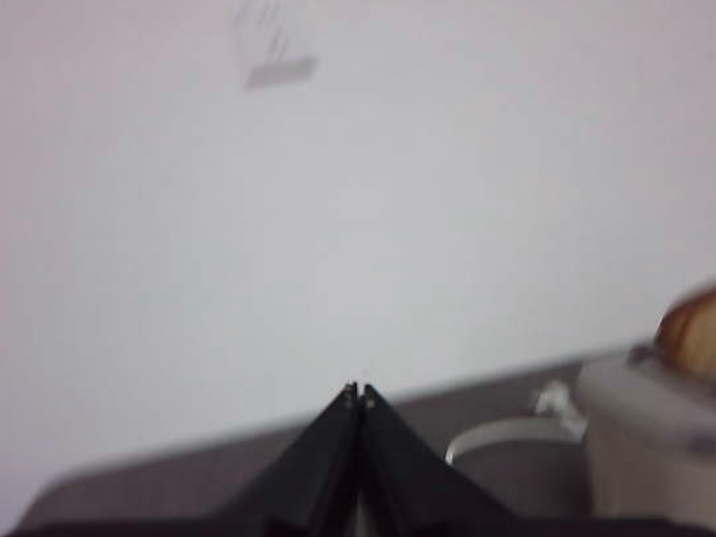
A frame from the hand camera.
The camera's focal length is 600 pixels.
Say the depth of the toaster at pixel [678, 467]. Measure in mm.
Looks like 321 mm.
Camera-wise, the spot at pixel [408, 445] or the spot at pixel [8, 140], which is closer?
Should be the spot at pixel [408, 445].
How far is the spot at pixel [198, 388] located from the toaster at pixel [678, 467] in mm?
About 614 mm, straight-line.
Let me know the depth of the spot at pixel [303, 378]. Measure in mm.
About 817 mm from the camera.
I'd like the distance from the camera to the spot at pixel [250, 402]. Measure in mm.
About 811 mm.
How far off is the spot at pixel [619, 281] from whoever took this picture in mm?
It's 873 mm away.
